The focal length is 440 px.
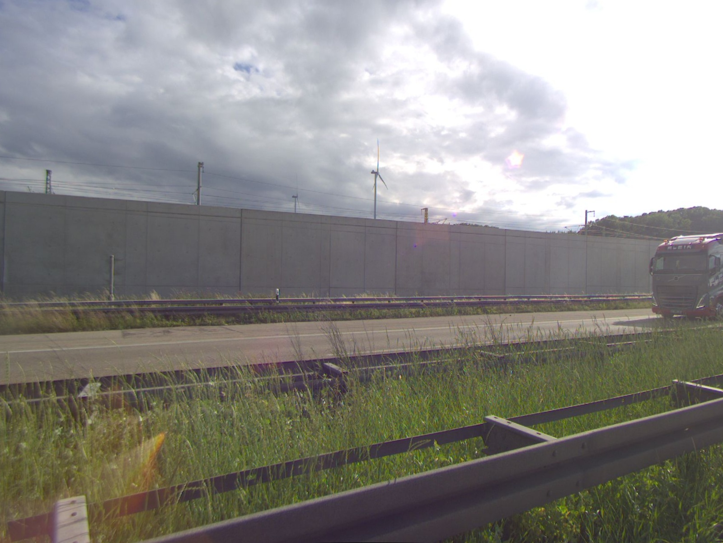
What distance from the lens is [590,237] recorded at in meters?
39.2

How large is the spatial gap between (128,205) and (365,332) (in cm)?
1492

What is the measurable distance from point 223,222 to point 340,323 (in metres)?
10.8

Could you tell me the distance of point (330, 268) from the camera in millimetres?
26818

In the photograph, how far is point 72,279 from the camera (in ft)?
67.3

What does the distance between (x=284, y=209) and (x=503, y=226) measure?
688 inches

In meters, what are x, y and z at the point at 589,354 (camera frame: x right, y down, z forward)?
(2.75, 0.96, 5.29)

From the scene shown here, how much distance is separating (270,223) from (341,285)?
5572mm

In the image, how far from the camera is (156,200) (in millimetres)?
22217

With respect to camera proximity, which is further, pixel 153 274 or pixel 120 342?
pixel 153 274

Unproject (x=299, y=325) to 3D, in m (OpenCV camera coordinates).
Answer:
(-2.15, 1.81, 15.60)

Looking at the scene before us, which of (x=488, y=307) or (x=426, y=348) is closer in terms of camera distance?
(x=426, y=348)

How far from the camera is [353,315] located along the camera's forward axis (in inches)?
799

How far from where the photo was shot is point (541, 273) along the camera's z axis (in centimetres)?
3599

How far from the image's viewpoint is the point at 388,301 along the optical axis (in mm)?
21720

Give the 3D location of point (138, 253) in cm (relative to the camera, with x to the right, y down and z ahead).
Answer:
(-1080, -83, 2178)

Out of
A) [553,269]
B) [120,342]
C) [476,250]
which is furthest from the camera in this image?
[553,269]

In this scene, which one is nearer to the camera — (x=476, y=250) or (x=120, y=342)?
(x=120, y=342)

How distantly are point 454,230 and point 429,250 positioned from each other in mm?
2686

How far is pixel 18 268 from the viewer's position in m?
19.6

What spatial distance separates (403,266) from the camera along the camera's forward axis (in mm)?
29430

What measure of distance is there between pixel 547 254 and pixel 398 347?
30193mm

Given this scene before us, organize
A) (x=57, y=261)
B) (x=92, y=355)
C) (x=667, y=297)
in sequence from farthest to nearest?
(x=667, y=297), (x=57, y=261), (x=92, y=355)
